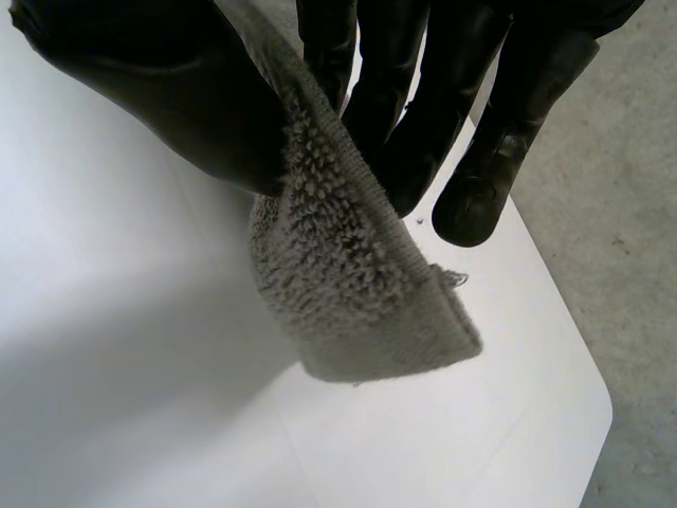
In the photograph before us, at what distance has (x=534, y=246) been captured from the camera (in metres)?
0.670

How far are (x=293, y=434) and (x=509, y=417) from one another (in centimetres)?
27.8

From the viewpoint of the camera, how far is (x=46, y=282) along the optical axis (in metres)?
0.234

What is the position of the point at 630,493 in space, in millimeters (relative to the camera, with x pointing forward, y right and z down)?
(665, 476, 391)

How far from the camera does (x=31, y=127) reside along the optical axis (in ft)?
0.841

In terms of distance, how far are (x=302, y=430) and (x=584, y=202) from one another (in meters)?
0.542

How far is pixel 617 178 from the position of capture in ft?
1.896

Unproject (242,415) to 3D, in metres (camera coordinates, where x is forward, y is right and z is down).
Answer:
(0.275, -0.061, 0.109)

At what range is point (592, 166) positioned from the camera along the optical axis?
0.595 meters

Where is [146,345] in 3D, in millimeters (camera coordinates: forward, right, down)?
(254, -115, 58)

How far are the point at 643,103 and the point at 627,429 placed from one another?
19.15 inches

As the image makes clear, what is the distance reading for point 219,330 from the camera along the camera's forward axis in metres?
0.285

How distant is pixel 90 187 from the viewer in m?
0.265

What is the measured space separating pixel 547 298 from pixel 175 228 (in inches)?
22.24

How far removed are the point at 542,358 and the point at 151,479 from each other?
1.660 feet

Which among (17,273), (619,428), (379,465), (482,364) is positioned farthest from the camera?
(619,428)

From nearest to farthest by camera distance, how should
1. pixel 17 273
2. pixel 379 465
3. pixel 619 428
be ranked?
pixel 17 273
pixel 379 465
pixel 619 428

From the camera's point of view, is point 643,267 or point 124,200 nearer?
point 124,200

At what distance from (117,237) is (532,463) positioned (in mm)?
469

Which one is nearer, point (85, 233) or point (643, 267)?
point (85, 233)

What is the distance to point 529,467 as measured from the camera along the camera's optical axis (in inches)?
17.54

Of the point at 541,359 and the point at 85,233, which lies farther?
the point at 541,359

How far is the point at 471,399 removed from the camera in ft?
1.395
